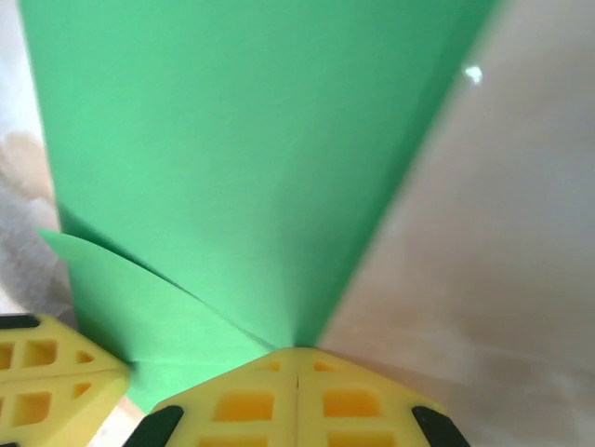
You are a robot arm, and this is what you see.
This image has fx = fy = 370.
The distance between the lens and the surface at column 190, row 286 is 10.5 cm.
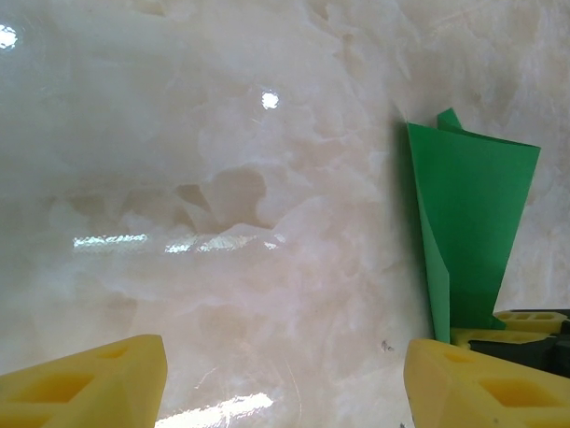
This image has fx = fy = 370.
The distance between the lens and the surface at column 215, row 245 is 15.1 cm.
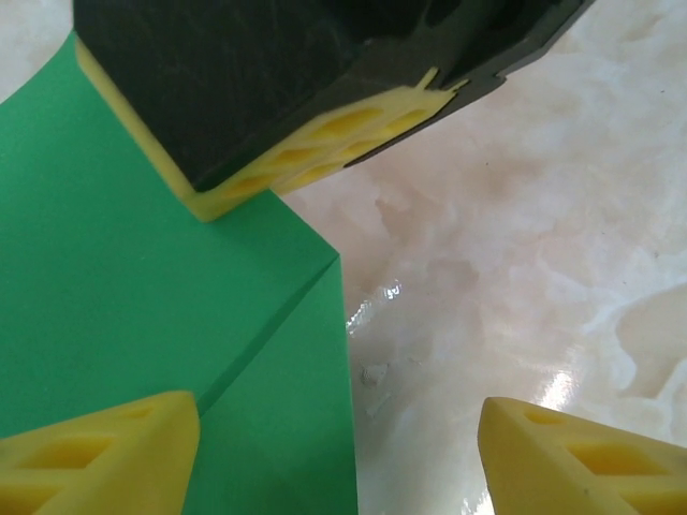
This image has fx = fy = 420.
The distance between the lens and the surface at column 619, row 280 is 14.9 cm.
